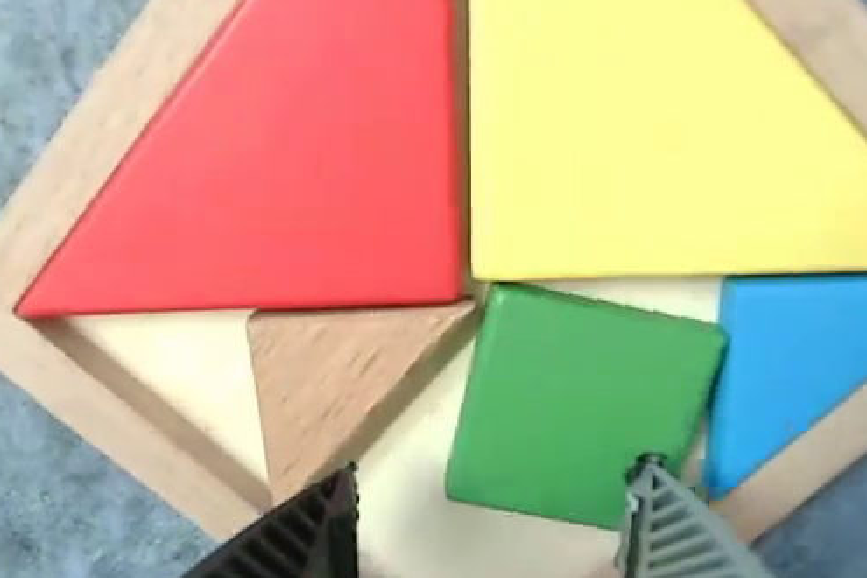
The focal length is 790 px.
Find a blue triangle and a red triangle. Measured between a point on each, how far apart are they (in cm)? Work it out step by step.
Blue triangle: pixel (811, 366), depth ≈ 12.9 cm
Red triangle: pixel (296, 148), depth ≈ 12.3 cm
Gap in the image plane ≈ 8.9 cm
Depth gap = 12.9 - 12.3 = 0.6 cm
Distance = √(gap in the image plane² + depth gap²) = √(8.9² + 0.6²) = 8.9 cm
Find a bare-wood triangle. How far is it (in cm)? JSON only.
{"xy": [340, 375], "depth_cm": 13.7}
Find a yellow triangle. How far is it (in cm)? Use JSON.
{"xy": [664, 111], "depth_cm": 11.8}
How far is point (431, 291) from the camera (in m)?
0.13
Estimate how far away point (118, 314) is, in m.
0.14
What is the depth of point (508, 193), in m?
0.12
